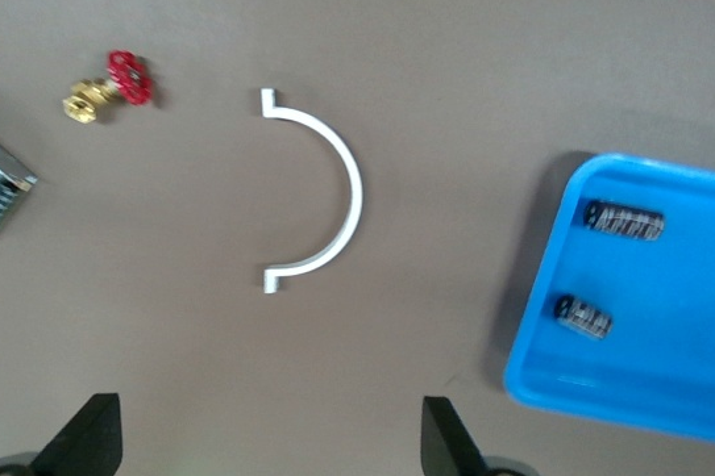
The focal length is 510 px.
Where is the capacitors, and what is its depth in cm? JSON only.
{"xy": [626, 222], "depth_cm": 46.8}
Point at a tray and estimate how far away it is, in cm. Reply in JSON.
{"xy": [669, 396], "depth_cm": 54.4}
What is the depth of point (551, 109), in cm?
47.5
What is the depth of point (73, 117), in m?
0.466
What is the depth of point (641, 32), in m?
0.454
